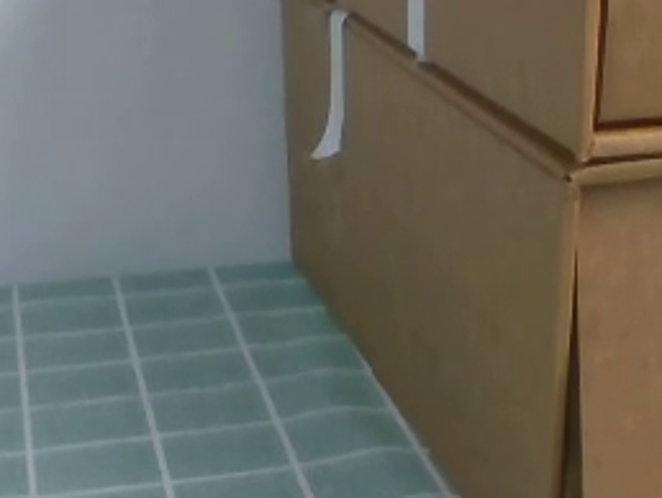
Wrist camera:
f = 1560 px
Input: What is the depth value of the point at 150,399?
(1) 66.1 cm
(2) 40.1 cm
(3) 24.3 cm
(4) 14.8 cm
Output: 1
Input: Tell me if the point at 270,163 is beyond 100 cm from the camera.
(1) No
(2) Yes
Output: 1
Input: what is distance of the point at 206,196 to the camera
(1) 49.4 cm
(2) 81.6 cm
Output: 2
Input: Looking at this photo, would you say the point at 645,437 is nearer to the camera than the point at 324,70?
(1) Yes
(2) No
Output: 1
